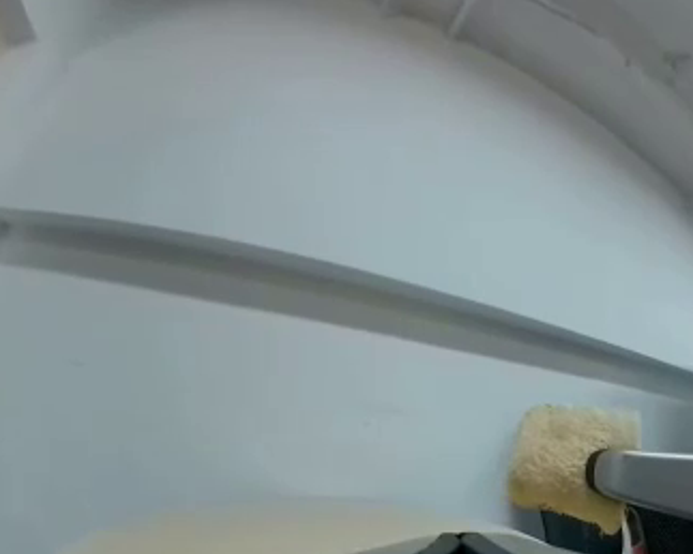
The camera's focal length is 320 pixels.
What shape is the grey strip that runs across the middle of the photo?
Long, narrow and slightly curved
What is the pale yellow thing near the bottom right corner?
It looks like a sponge or a fuzzy pad.
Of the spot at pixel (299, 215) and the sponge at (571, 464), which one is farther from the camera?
When the sponge at (571, 464) and the spot at pixel (299, 215) are compared by camera distance, the farther is the spot at pixel (299, 215).
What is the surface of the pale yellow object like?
It looks rough and fuzzy, with a bumpy texture.
